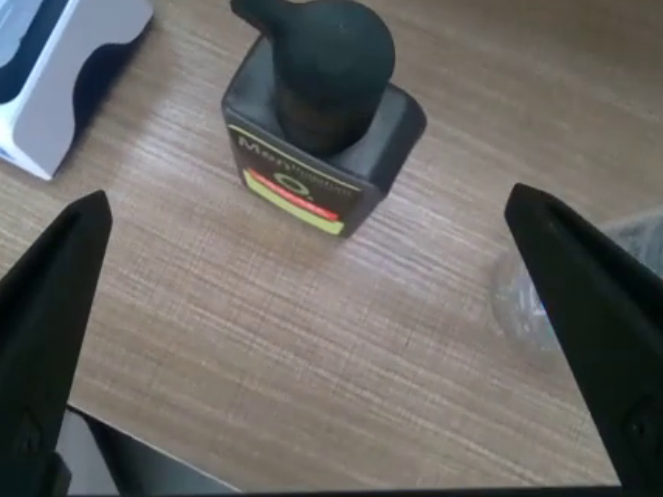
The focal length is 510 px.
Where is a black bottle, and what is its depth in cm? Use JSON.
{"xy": [324, 124], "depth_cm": 13.9}
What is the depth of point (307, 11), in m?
0.13
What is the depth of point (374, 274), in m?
0.25
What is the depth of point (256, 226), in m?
0.26
